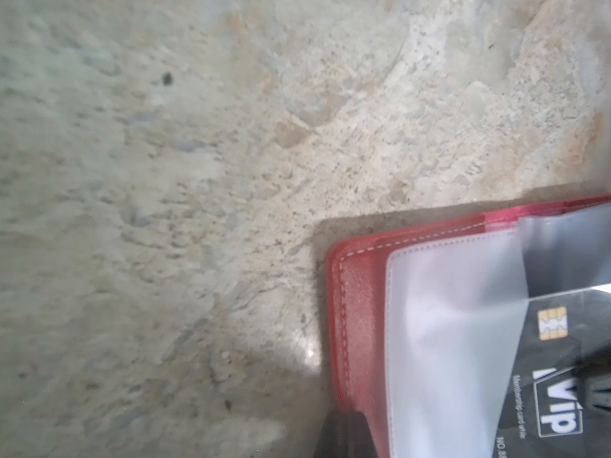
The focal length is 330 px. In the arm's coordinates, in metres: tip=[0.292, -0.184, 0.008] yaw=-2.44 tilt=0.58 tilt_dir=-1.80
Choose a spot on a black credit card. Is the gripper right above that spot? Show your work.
Black credit card: at (562, 399)
Spot straight below the gripper: (340, 426)
Error right in the image ≈ 0.086 m
Error up in the image ≈ -0.011 m (as if seen from straight overhead; perspective puts the point's pixel above the landing spot)
Image right, in the arm's axes = (cos(yaw), sin(yaw)) = (cos(-2.44), sin(-2.44)) = (-0.764, -0.645)
Image up, in the arm's axes = (-sin(yaw), cos(yaw)) = (0.645, -0.764)
Move = error right * image right + error up * image up = 0.086 * (-0.764, -0.645) + (-0.011) * (0.645, -0.764) = (-0.073, -0.047) m
Goal = tip + move = (0.292, -0.184) + (-0.073, -0.047) = (0.219, -0.231) m
Length of the move = sqrt((-0.073)^2 + (-0.047)^2) = 0.087 m
Lined up (within 0.02 m)? 0.087 >= 0.02, so no
